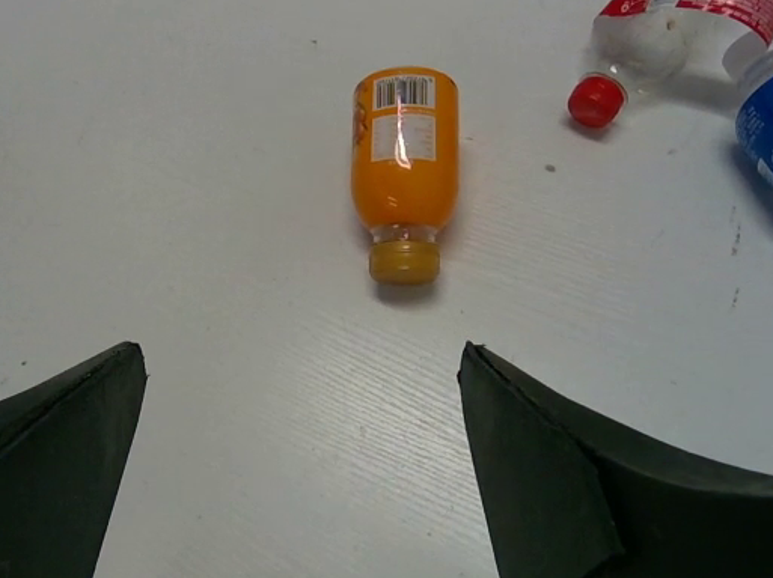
- How far is the stubby orange bottle from where the picture was taken in inches? Roughly is fine. Format: JSON
- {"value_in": 13}
- What's the 3D distance the red cap at (x=598, y=97) to the stubby orange bottle at (x=407, y=107) in inches? Roughly is fine. Format: JSON
- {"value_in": 5}
- The length of the stubby orange bottle is what in inches? Roughly is fine. Format: JSON
- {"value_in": 5}
- Exceeds 3in in width: the red cap? Format: JSON
- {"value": false}
